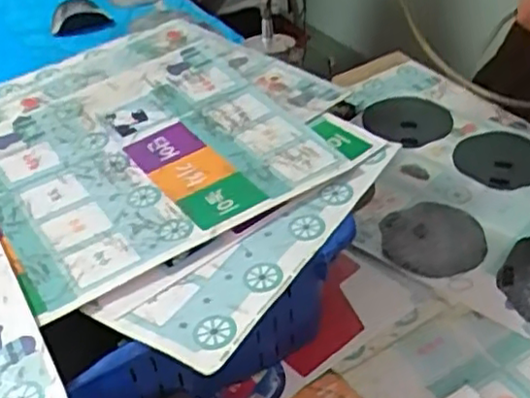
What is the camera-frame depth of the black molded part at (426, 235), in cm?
94.0
